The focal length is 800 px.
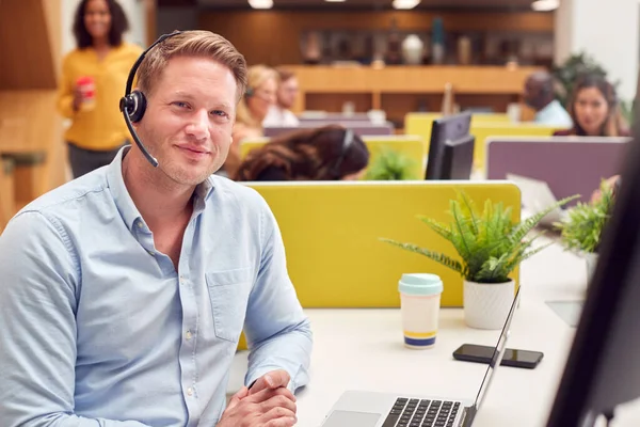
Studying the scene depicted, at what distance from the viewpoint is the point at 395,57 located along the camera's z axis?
1023cm

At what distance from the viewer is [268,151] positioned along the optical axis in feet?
8.21

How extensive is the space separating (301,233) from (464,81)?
7.79 metres

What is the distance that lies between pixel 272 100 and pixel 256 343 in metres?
3.23

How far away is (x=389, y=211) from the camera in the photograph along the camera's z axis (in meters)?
1.86

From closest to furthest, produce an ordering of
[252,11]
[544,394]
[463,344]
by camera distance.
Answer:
[544,394] < [463,344] < [252,11]

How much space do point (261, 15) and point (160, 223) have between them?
35.0 ft

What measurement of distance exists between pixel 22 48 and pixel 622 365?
5.70 meters

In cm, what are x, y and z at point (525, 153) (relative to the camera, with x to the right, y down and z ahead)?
(81, -24, 317)

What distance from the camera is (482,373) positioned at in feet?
4.75

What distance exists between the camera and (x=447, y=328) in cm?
173

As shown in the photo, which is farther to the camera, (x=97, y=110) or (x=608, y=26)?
(x=608, y=26)

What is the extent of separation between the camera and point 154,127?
3.98 ft

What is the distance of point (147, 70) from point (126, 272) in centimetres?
31

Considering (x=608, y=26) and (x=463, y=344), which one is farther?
(x=608, y=26)

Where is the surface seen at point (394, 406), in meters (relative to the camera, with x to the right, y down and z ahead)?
(0.12, 0.31, 1.28)

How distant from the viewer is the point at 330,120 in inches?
217

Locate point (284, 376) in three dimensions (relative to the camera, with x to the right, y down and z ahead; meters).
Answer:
(-0.06, 0.26, 1.28)

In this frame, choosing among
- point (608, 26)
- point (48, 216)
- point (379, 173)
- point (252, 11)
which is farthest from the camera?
point (252, 11)

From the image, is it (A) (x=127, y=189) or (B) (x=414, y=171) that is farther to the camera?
(B) (x=414, y=171)

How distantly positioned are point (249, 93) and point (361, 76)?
5.01m

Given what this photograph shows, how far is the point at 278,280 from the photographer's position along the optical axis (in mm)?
1429

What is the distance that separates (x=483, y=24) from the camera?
36.8 feet
